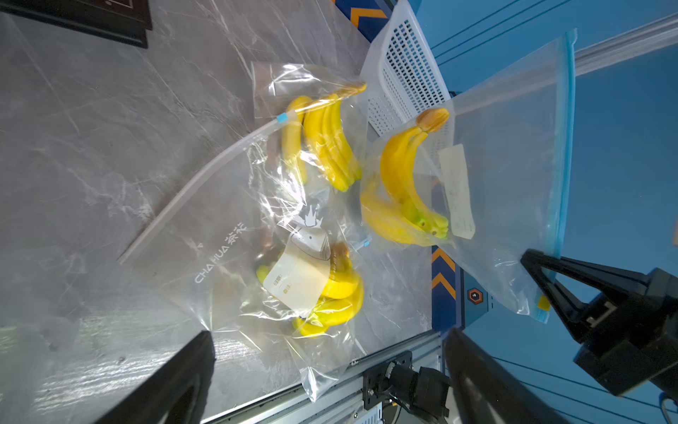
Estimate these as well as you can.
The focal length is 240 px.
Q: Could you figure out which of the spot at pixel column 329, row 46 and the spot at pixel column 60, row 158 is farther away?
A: The spot at pixel column 329, row 46 is more distant.
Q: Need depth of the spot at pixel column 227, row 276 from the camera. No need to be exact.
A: Maybe 32 centimeters.
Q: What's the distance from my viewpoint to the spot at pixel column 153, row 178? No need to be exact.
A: Close to 27 centimeters.
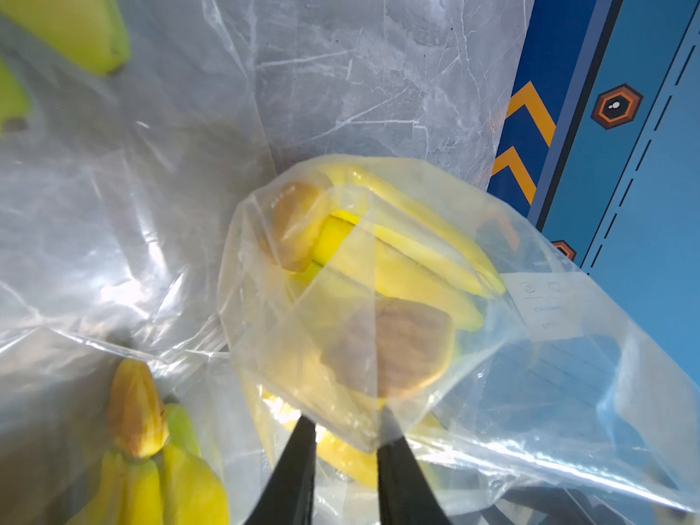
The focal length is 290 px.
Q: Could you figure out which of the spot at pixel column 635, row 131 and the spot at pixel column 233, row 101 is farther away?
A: The spot at pixel column 635, row 131 is more distant.
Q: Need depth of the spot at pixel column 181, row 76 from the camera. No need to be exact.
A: Maybe 12 centimeters.
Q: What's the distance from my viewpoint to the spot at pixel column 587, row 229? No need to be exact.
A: Close to 43 centimeters.
